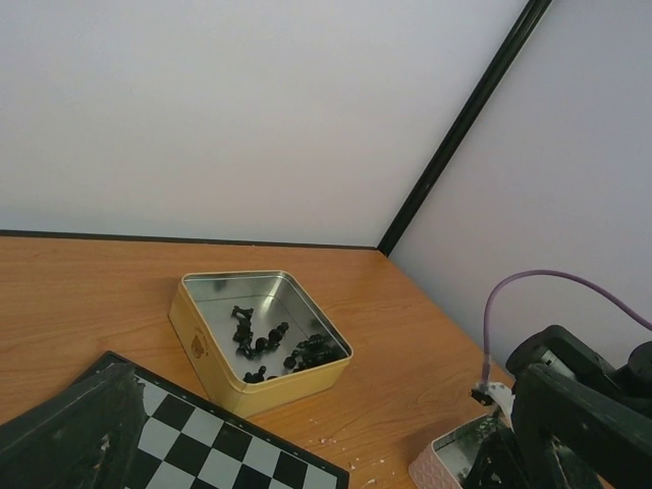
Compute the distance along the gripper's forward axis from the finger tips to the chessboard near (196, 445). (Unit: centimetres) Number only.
18.2
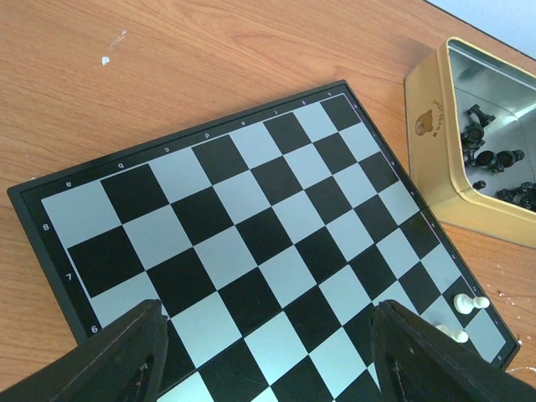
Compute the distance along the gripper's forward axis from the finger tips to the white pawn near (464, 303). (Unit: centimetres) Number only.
13.2
